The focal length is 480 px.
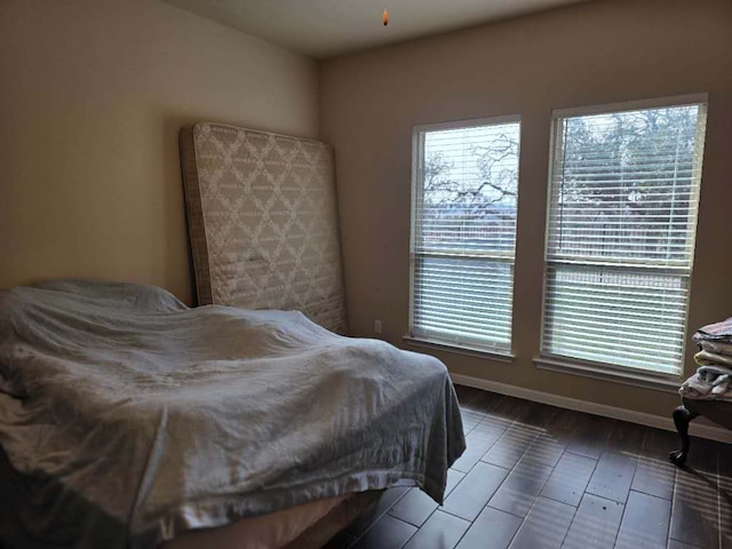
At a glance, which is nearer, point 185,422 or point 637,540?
point 185,422

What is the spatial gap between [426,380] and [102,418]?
1260 millimetres

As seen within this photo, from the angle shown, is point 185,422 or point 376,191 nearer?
point 185,422

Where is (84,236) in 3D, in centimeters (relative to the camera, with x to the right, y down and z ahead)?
(-163, -22, 280)

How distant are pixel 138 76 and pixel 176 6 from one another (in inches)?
22.2

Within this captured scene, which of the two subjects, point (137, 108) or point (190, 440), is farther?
point (137, 108)

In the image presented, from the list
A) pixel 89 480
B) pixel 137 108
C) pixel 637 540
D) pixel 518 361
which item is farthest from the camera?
pixel 518 361

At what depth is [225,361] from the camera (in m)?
2.17

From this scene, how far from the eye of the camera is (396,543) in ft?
6.54

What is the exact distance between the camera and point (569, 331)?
3371 millimetres

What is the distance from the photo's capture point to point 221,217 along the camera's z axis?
332 cm

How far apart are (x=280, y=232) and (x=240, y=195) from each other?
46 centimetres

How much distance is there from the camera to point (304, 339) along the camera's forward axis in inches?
97.1

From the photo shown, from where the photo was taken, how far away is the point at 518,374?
3.59 meters

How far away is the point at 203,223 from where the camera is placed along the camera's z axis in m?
3.23

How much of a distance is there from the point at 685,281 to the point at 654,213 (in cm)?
45

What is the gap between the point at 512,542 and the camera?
79.4 inches

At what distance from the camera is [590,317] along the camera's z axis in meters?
3.28

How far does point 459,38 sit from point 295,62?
1368mm

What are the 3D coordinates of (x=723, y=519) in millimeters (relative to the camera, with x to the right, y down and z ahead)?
(1602, 1100, 2168)

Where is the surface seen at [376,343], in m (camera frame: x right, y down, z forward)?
(0.05, 0.32, 2.22)

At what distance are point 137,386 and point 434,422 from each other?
1240mm

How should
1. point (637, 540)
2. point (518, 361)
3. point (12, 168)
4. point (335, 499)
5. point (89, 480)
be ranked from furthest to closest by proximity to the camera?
point (518, 361), point (12, 168), point (637, 540), point (335, 499), point (89, 480)
